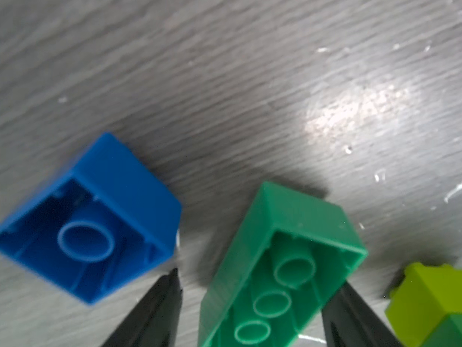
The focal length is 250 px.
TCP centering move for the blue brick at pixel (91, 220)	left 0.037 meters; up 0.047 meters
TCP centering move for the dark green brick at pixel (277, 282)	right 0.010 meters; up 0.019 meters
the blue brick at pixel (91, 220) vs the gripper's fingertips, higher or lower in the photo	higher
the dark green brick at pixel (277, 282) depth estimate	0.077 meters
